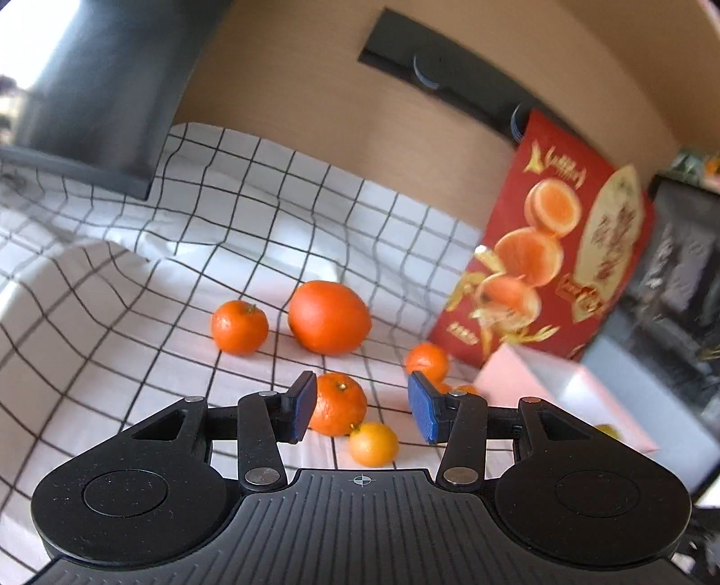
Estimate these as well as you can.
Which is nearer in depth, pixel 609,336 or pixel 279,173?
pixel 279,173
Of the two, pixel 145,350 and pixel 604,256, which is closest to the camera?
pixel 145,350
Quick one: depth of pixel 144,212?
approximately 32.0 cm
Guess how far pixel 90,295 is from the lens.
approximately 20.9 cm
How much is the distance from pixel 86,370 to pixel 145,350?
approximately 5.4 cm
